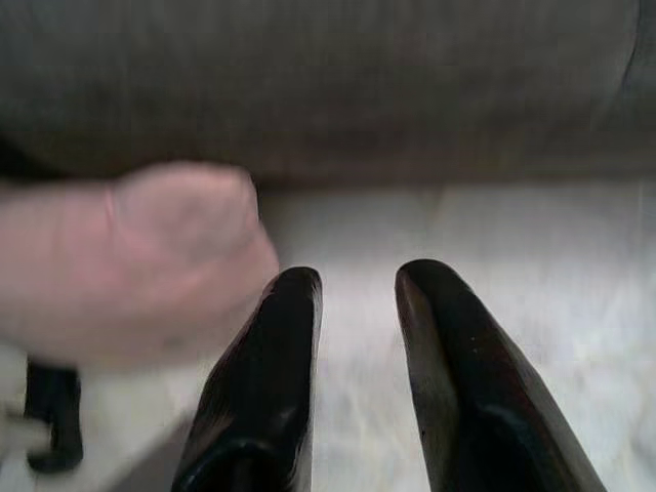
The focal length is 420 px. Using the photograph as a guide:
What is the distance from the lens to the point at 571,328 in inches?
25.73

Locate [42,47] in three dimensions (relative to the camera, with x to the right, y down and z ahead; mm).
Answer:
(-199, -132, 289)

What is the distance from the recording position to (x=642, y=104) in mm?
379

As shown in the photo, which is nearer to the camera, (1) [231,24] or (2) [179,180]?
(1) [231,24]

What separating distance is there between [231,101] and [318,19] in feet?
0.30

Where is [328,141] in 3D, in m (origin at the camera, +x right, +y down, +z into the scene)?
(0.001, -0.091, 0.399)

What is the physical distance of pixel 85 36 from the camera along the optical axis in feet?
0.94

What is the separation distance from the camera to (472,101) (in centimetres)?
35.7

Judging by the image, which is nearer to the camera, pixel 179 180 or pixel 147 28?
pixel 147 28

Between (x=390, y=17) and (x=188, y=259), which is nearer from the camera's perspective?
(x=390, y=17)

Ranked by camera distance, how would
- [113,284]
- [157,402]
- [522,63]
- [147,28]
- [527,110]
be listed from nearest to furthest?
[147,28]
[522,63]
[527,110]
[113,284]
[157,402]

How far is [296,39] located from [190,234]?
0.710 feet

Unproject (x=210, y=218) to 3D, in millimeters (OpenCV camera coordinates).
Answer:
(-117, -18, 413)

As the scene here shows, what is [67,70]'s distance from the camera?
11.75 inches

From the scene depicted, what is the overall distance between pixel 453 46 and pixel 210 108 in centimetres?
19.5

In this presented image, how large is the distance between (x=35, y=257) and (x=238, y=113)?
10.01 inches

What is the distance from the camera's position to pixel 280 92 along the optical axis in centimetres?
32.8

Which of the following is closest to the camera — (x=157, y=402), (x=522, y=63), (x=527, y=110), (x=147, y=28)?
(x=147, y=28)

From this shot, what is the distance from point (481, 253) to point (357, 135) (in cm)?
38.1

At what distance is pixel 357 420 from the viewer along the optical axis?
1.970 feet

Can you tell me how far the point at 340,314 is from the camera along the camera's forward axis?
2.093 ft

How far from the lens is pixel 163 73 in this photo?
30.6 centimetres

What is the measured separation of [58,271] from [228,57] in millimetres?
279
